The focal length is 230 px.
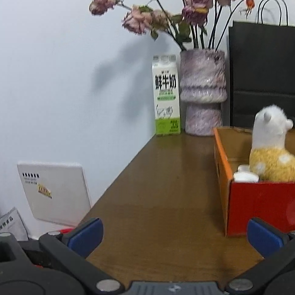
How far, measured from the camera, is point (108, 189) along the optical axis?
0.372 m

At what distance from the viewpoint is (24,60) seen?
0.853 metres

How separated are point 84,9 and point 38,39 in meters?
0.247

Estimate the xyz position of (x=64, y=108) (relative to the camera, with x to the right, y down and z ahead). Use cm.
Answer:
(-33.4, -16.0, 86.3)

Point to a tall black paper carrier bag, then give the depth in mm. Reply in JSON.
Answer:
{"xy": [274, 72], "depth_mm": 515}

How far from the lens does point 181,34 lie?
54.9 cm

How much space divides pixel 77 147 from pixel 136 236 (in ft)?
2.330

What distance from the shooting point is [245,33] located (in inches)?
20.19

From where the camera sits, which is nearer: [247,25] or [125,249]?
[125,249]

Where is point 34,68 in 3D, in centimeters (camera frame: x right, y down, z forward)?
(-49.1, -34.1, 85.0)

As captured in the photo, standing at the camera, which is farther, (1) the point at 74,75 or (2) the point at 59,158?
(2) the point at 59,158

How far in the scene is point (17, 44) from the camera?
33.01 inches

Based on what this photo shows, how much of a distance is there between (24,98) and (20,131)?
0.555ft

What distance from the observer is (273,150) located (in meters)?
0.302

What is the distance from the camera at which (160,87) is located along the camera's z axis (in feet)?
2.060

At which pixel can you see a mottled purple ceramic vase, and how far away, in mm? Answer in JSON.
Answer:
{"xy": [203, 91], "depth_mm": 574}

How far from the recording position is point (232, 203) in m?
0.209

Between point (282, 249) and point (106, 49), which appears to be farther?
point (106, 49)

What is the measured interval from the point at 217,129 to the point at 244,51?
281 millimetres
